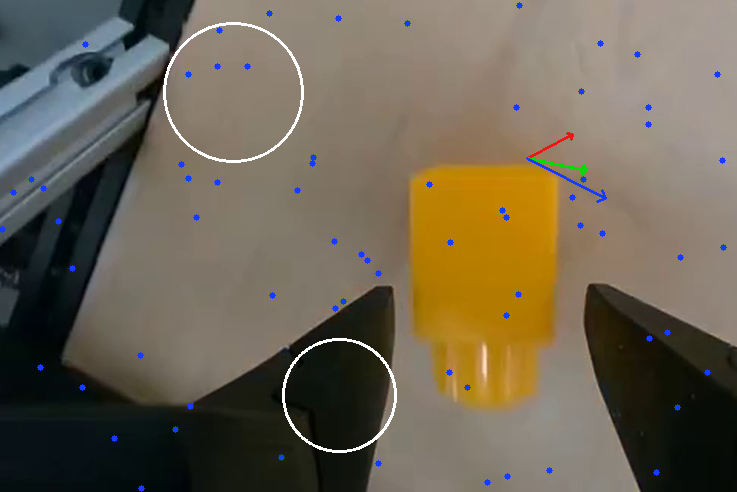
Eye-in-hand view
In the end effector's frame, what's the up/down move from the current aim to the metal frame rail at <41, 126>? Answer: 1.4 inches up
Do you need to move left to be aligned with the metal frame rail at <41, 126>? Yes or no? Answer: yes
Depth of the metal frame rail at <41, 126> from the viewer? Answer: around 4.7 inches
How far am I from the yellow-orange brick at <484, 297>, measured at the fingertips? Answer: around 0.2 inches
